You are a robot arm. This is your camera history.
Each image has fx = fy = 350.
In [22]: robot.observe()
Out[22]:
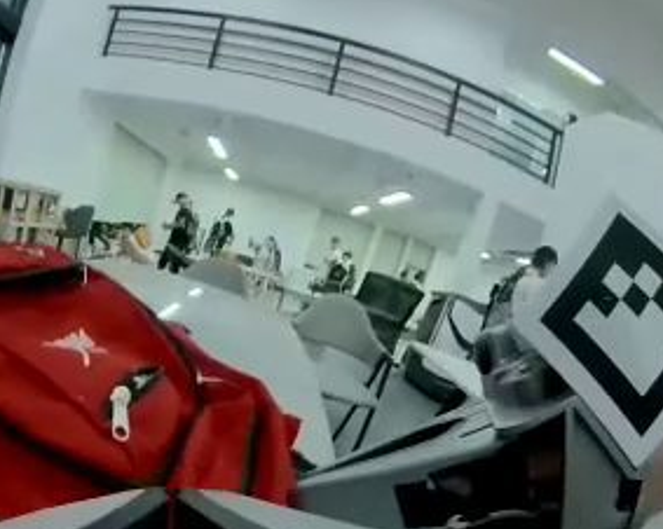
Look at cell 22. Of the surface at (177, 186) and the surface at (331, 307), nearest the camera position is the surface at (331, 307).
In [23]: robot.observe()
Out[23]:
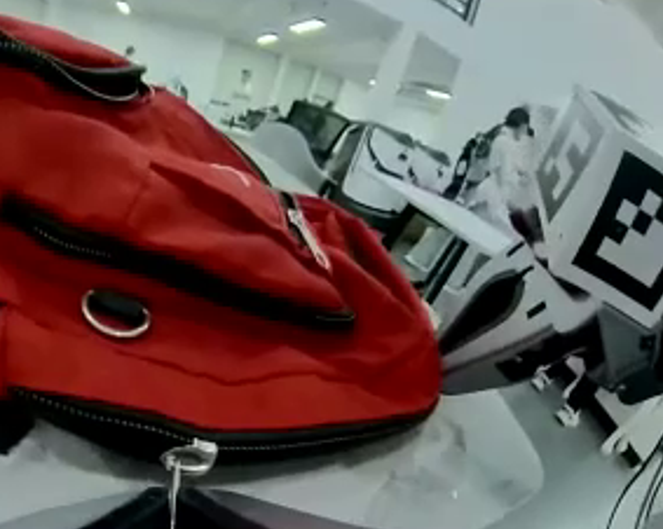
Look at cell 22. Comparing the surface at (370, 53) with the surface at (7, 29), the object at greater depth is the surface at (370, 53).
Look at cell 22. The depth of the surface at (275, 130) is 14.0 ft.
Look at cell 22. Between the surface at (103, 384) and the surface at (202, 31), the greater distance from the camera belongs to the surface at (202, 31).
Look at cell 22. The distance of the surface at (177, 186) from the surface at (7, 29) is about 9.9 ft.
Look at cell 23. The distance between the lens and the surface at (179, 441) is 0.3 ft.
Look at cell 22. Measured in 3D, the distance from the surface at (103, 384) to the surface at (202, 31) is 15.9 ft.
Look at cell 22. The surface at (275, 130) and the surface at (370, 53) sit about 4.9 ft from each other.
